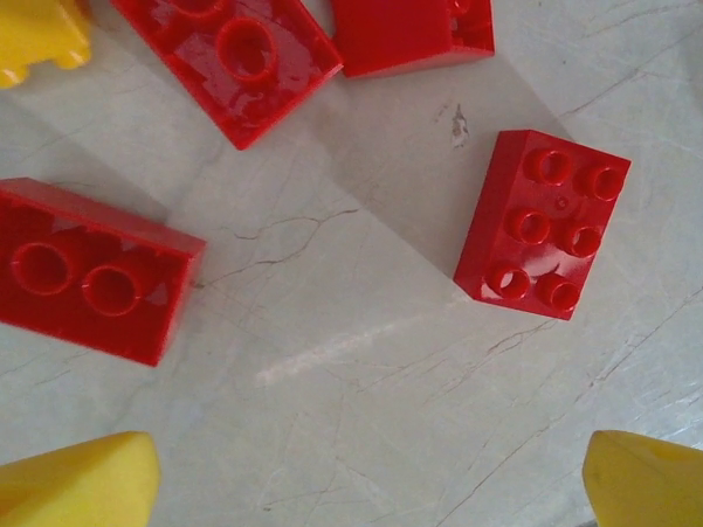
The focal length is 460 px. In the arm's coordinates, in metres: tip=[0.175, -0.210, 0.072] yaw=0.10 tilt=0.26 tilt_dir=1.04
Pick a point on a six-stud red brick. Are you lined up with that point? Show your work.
Six-stud red brick: pixel (543, 223)
Where the gripper would land: (342, 348)
Error right in the picture ≈ 0.052 m
Error up in the picture ≈ 0.042 m
Picture right, in the arm's axes = (cos(yaw), sin(yaw)) = (cos(0.10), sin(0.10)) = (0.995, 0.100)
Picture up, in the arm's axes = (-sin(yaw), cos(yaw)) = (-0.100, 0.995)
Move = error right × picture right + error up × picture up = 0.052 × (0.995, 0.100) + 0.042 × (-0.100, 0.995) = (0.048, 0.047) m
Target = tip + move = (0.175, -0.210) + (0.048, 0.047) = (0.223, -0.163) m
Distance to move = √(0.048² + 0.047²) = 0.067 m
Lined up (within 0.02 m)? 0.067 ≥ 0.02, so no
